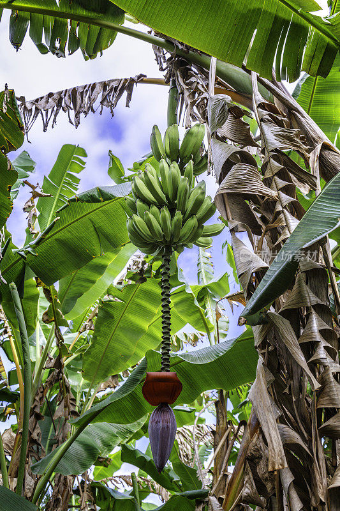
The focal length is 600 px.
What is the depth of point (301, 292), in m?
2.098
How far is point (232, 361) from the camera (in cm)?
276.9
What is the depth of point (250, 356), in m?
2.755
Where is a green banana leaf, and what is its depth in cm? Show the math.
Position in the image: (191, 373)
Opposite edges: (71, 421), (254, 350)
Span in the image = sqrt((254 - 71)^2 + (421 - 350)^2) = 196 px
Physical span: about 92.5 cm
Distance from the camera = focal length * physical span / span in the image = 600 * 92.5 / 196 = 283.2 cm
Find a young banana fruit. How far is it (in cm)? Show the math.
Position in the image: (191, 142)
Opposite edges: (181, 165), (201, 124)
Span in the image = sqrt((201 - 181)^2 + (165 - 124)^2) = 46 px
Physical span: about 19.7 cm
Distance from the camera = focal length * physical span / span in the image = 600 * 19.7 / 46 = 257.0 cm
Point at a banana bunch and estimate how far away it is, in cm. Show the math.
Position in the image: (169, 208)
Opposite edges: (170, 126), (178, 251)
Span in the image = sqrt((178 - 170)^2 + (251 - 126)^2) = 125 px
Physical span: about 51.0 cm
Distance from the camera = focal length * physical span / span in the image = 600 * 51.0 / 125 = 244.8 cm
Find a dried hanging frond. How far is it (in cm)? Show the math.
Position in the image: (76, 101)
Opposite edges: (22, 115), (144, 76)
Span in the image = sqrt((144 - 22)^2 + (115 - 76)^2) = 128 px
Physical span: about 77.3 cm
Distance from the camera = focal length * physical span / span in the image = 600 * 77.3 / 128 = 362.3 cm
